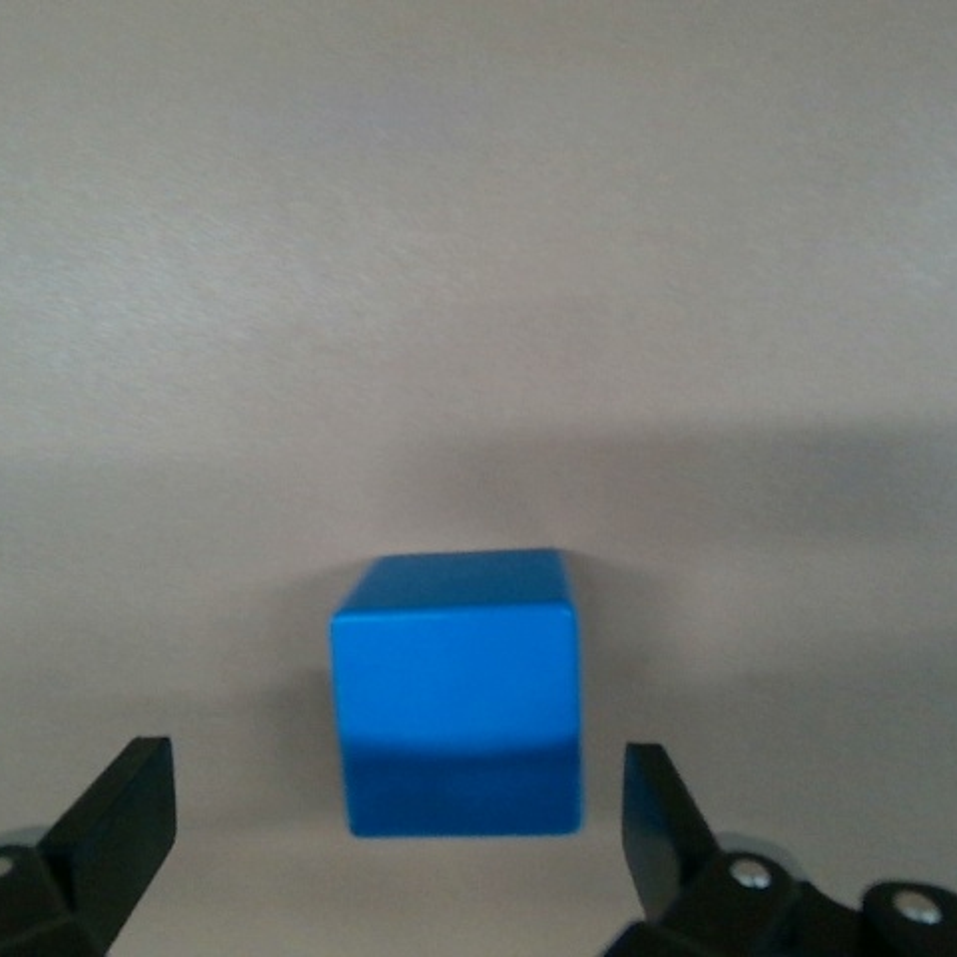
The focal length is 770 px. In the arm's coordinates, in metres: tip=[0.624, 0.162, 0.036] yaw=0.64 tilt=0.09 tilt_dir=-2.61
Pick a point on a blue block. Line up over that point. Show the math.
Blue block: at (457, 686)
Going straight down, the gripper lands at: (406, 762)
Error right in the picture ~ 0.011 m
Error up in the picture ~ 0.020 m
Picture right, in the arm's axes = (cos(yaw), sin(yaw)) = (cos(0.64), sin(0.64)) = (0.802, 0.597)
Picture up, in the arm's axes = (-sin(yaw), cos(yaw)) = (-0.597, 0.802)
Move = error right * picture right + error up * picture up = 0.011 * (0.802, 0.597) + 0.020 * (-0.597, 0.802) = (-0.003, 0.023) m
Target = tip + move = (0.624, 0.162) + (-0.003, 0.023) = (0.621, 0.185) m
Length of the move = sqrt((-0.003)**2 + 0.023**2) = 0.023 m
Lined up already (within 0.02 m)? 0.023 >= 0.02, so no
